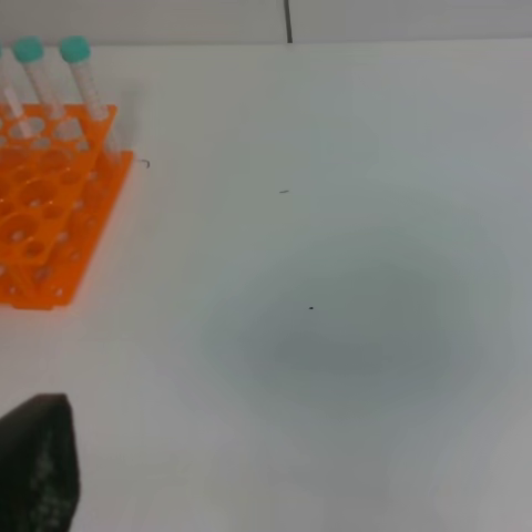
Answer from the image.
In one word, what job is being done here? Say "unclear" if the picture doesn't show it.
Unclear

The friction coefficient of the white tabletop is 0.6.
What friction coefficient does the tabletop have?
It's 0.6

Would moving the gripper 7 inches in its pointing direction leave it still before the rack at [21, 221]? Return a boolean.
True

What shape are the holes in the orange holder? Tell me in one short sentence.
The holes are round.

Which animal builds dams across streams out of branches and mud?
The beaver

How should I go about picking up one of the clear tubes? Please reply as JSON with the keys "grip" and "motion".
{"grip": "gentle, on the upper part of the tube", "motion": "pull along the tube's length until it clears the holder"}

